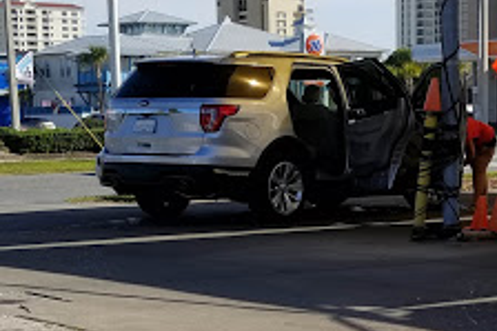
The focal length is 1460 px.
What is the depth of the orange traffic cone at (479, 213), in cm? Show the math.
Opposite edges: (485, 196), (473, 231)
True span: about 38.2 cm
Apparent span = sqrt((485 - 473)^2 + (231 - 196)^2) = 37 px
Distance = focal length * true span / apparent span = 1460 * 38.2 / 37 = 1507.4 cm
